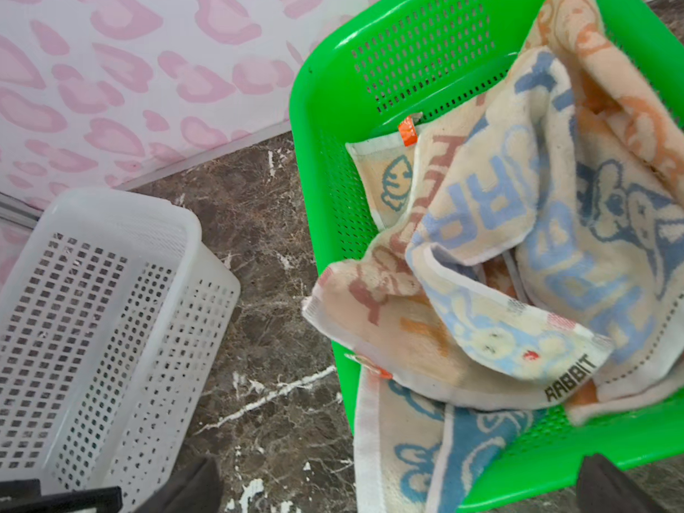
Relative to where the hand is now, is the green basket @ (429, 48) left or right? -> Going by the photo, right.
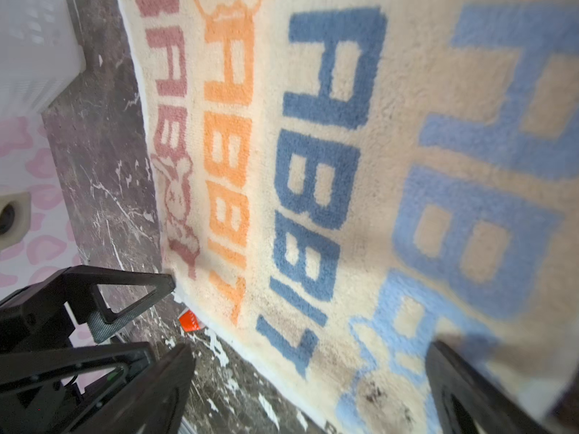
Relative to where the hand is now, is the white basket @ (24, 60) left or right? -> Going by the photo, left.
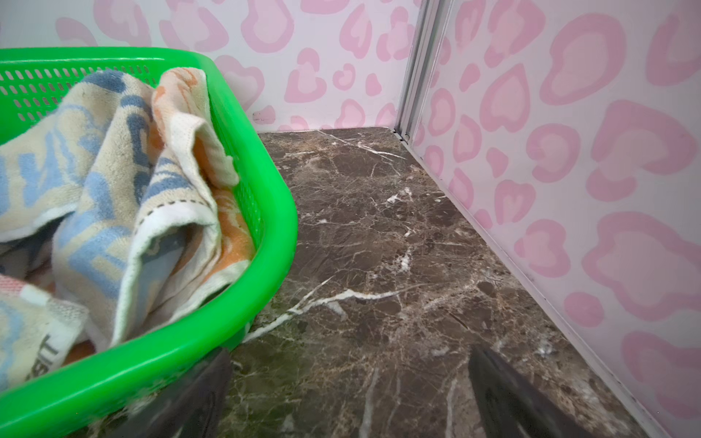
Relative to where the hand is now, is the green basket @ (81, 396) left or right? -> Going by the photo, left.
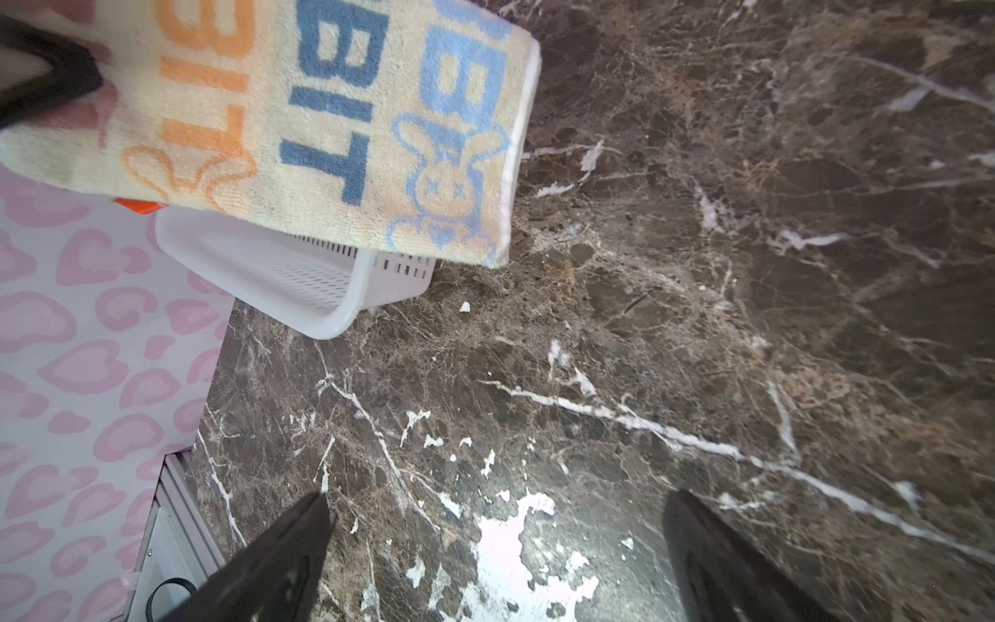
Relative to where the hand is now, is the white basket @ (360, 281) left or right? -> Going by the photo, left.
